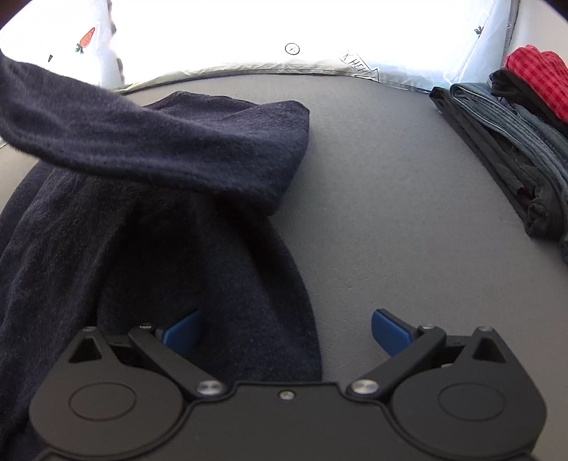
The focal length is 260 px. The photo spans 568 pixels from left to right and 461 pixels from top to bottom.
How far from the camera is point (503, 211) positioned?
229 mm

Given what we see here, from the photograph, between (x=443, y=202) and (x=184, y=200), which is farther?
(x=443, y=202)

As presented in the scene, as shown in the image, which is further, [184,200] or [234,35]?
[234,35]

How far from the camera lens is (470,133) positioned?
29.6 cm

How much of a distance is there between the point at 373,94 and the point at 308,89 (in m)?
0.116

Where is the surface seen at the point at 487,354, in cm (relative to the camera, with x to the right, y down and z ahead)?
(6.8, 3.7, 6.7)

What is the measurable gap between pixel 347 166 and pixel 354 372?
0.192 metres

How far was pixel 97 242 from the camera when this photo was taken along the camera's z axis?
0.131 meters

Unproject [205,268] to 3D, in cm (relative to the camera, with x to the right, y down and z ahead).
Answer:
(-4.3, 1.1, 13.0)

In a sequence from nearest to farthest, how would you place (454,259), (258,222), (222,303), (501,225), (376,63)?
(222,303), (258,222), (454,259), (501,225), (376,63)

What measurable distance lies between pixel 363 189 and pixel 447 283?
0.111m

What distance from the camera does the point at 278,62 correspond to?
43.2 cm

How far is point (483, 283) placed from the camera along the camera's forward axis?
17.4 centimetres

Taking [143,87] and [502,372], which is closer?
[502,372]

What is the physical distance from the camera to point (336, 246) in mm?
192

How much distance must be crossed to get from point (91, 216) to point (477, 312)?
285 millimetres

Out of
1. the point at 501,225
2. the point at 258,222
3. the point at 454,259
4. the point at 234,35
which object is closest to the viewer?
the point at 258,222

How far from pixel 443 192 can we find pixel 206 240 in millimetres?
235

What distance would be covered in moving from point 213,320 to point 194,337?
0.041ft

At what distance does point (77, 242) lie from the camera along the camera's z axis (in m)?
0.131

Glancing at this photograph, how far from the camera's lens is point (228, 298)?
12.0 cm

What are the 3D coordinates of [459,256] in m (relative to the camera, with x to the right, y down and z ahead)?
(0.142, 0.008, 0.189)

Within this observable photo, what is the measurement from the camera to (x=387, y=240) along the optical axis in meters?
0.198
